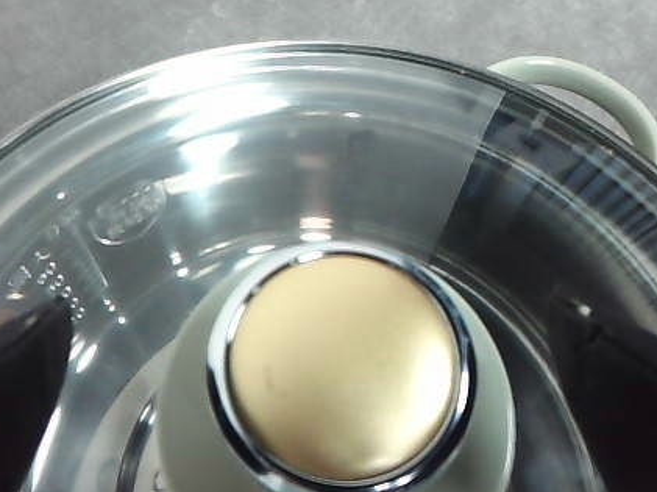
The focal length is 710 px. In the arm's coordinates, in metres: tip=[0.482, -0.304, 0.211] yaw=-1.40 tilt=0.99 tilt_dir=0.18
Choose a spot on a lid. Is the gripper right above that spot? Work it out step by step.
Lid: pixel (208, 163)
Going straight down, the gripper lands at: (310, 316)
Gap right in the image ≈ -0.033 m
Gap up in the image ≈ 0.081 m
Image right, in the arm's axes = (cos(yaw), sin(yaw)) = (cos(-1.40), sin(-1.40)) = (0.170, -0.985)
Image up, in the arm's axes = (-sin(yaw), cos(yaw)) = (0.985, 0.170)
Move = gap right × image right + gap up × image up = -0.033 × (0.170, -0.985) + 0.081 × (0.985, 0.170) = (0.074, 0.046) m
New position = tip + move = (0.482, -0.304) + (0.074, 0.046) = (0.556, -0.258) m
Length of the move = √(0.074² + 0.046²) = 0.087 m
Lined up (within 0.02 m)? 0.087 ≥ 0.02, so no
